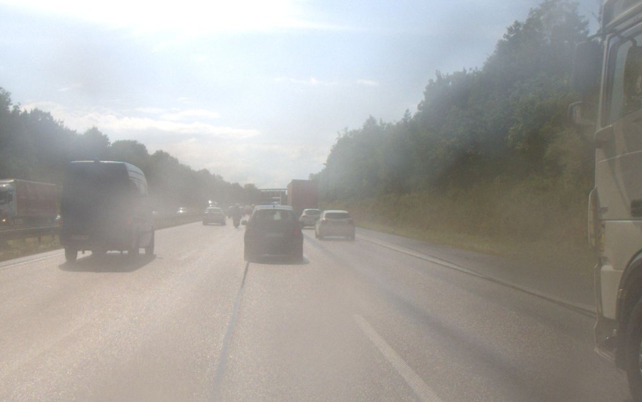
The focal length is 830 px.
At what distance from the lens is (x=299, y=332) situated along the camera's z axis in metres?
10.2

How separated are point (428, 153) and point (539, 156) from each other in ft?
70.0

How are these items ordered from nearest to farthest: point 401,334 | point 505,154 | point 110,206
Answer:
point 401,334
point 110,206
point 505,154

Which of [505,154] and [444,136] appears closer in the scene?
[505,154]

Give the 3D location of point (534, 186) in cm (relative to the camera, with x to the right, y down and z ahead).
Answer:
(1095, -68, 4304)

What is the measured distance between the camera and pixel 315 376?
7.50 meters

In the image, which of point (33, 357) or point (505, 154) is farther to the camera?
point (505, 154)

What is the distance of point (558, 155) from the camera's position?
142ft

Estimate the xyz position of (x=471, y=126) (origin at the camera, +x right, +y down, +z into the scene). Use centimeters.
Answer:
(1066, -502, 5925)

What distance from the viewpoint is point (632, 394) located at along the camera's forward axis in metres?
7.03

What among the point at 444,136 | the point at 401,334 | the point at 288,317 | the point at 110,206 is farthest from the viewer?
the point at 444,136

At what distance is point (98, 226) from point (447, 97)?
189 ft

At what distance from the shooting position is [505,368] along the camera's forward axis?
796 cm

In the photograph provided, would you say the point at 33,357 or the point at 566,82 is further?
the point at 566,82

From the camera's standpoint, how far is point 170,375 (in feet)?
24.3

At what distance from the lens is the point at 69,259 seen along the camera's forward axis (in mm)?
21905

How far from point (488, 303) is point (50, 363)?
26.3 ft

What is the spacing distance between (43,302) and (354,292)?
5590 millimetres

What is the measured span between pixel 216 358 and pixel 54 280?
375 inches

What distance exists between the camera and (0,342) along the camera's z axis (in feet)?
29.8

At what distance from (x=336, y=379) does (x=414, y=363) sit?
1180 millimetres

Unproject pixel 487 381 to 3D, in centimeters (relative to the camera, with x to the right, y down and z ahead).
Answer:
(146, 151, 735)

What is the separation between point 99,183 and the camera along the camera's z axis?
20832 mm
